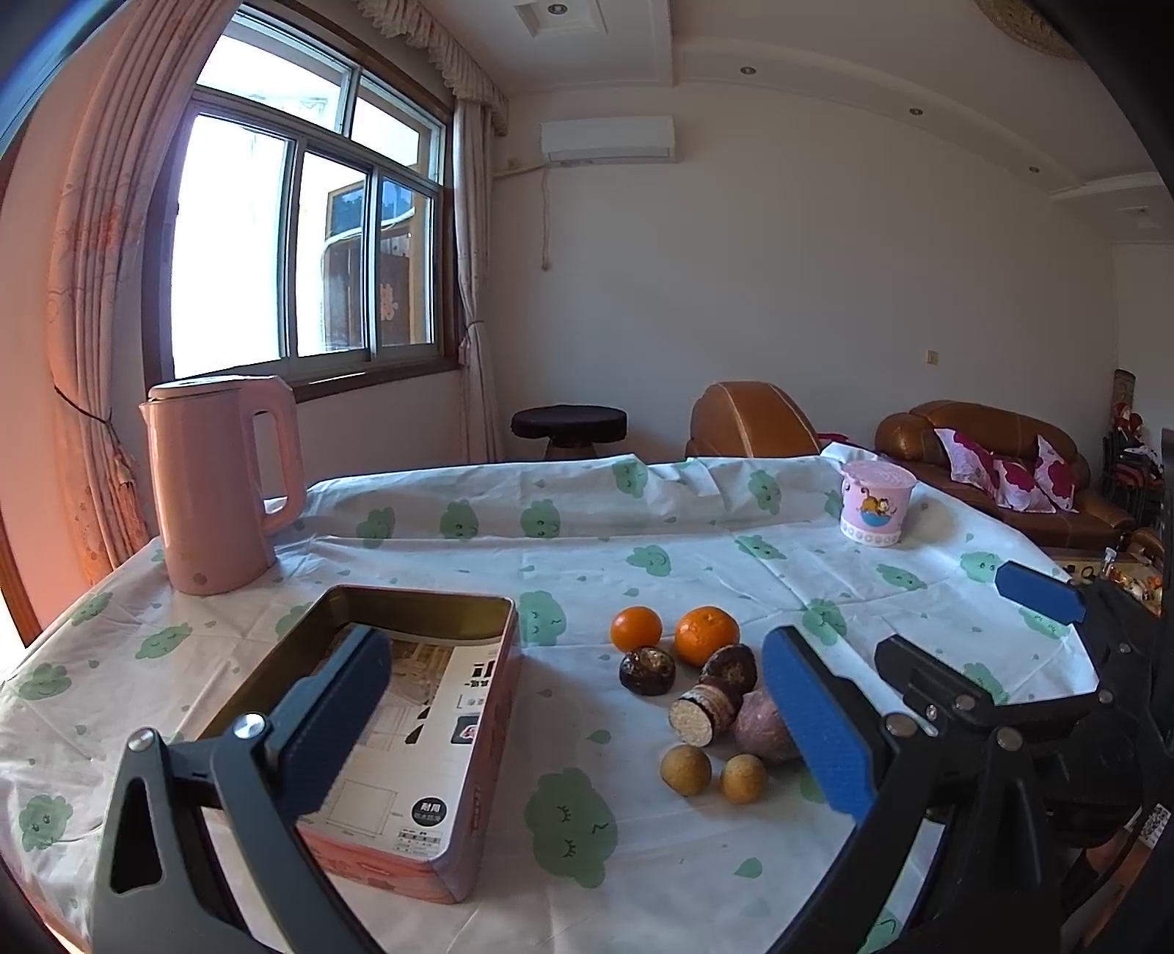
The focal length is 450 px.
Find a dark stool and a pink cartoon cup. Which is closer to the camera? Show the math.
Dark stool: pixel (572, 428), depth ≈ 212.6 cm
Pink cartoon cup: pixel (878, 488), depth ≈ 43.1 cm
Compare the depths: 43.1 < 212.6
Answer: pink cartoon cup
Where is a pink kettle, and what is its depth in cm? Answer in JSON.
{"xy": [205, 475], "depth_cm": 33.0}
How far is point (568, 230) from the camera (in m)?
2.296
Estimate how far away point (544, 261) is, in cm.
238.0
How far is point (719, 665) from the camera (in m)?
0.258
